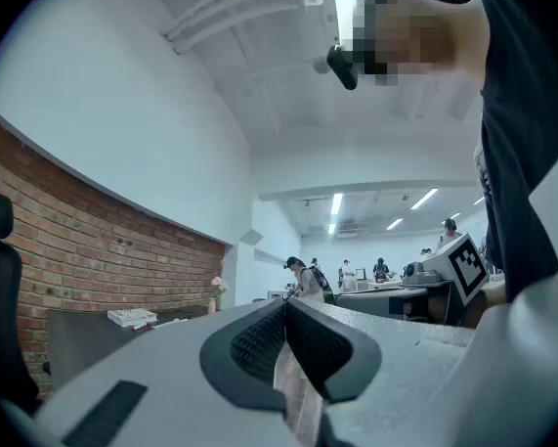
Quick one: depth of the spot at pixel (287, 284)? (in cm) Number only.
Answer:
424
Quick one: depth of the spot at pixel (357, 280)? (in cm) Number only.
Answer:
481
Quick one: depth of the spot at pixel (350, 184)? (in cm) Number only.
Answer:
164
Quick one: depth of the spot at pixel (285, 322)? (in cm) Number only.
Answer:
10
